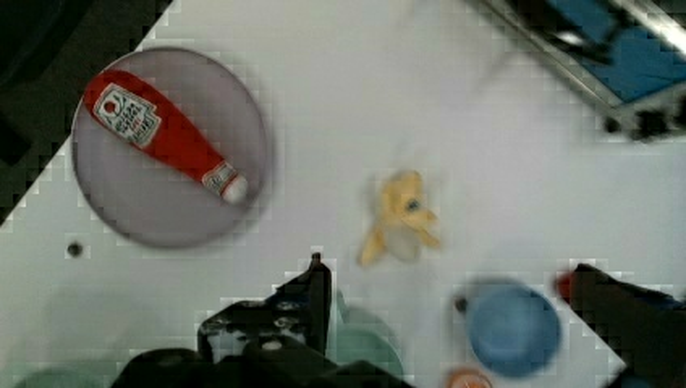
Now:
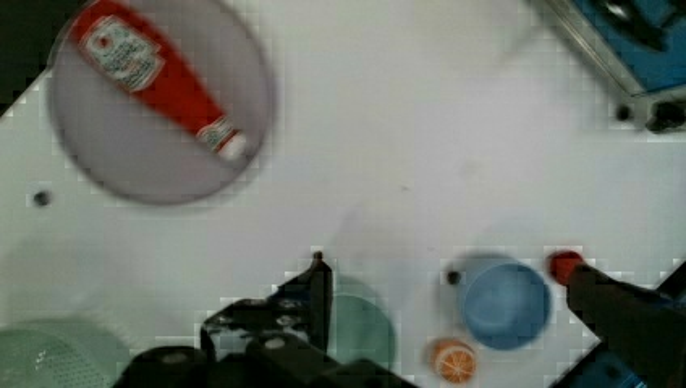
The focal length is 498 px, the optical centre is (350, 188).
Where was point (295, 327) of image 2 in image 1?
on the gripper
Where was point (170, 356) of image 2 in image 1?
on the gripper
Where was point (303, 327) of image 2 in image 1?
on the gripper
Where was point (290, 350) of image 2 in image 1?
on the gripper
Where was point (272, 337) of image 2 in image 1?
on the gripper
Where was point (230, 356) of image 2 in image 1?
on the gripper
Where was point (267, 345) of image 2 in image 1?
on the gripper
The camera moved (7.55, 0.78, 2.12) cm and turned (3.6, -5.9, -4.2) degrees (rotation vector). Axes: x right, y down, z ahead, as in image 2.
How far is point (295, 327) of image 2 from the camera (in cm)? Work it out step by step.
Same point in image 1: it moves with the camera, so can't triangulate
Depth by eye ≈ 11.3 cm
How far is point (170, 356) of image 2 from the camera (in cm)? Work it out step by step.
Same point in image 1: it moves with the camera, so can't triangulate
Depth by eye ≈ 9.5 cm
